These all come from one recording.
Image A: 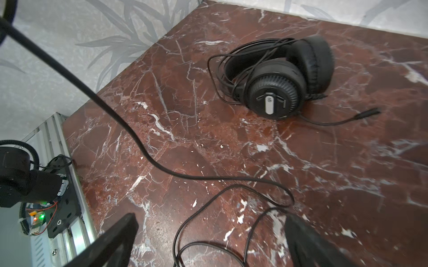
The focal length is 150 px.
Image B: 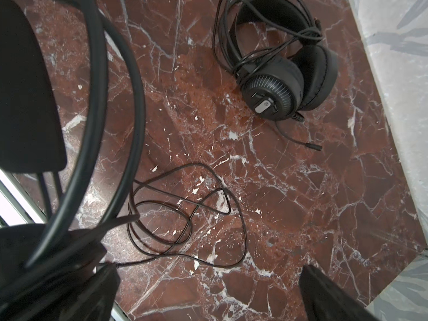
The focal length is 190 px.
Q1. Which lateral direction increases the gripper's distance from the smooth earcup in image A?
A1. left

